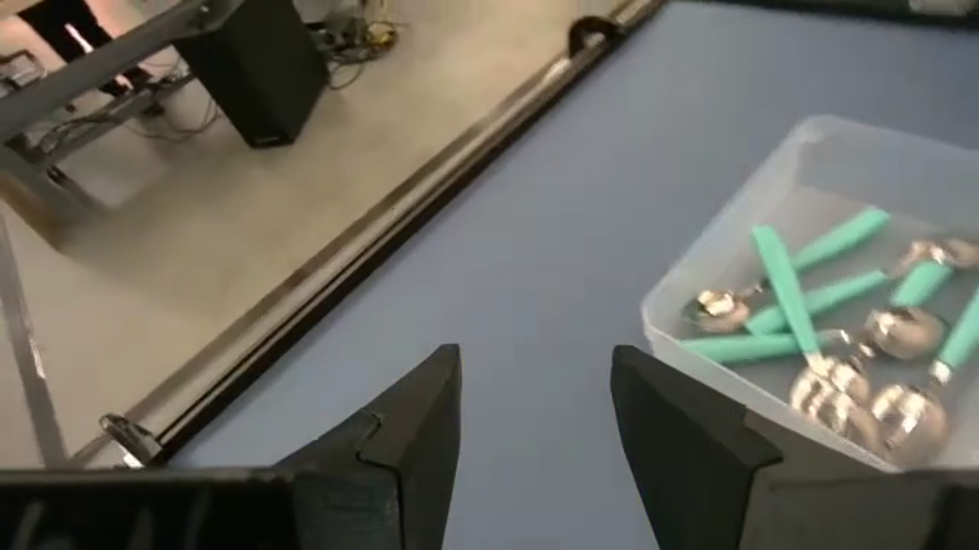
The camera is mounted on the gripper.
Is the gripper going to be short of the small spoon located at x=719, y=310 even after moving 18 cm in the direction it points? Write 1 for yes and 0 for no.
Answer: 1
If I wanted my jaws lined up with the small spoon located at x=719, y=310, how far would I slide sideways (centimeters)?
Answer: 16.0 cm to the right, roughly.
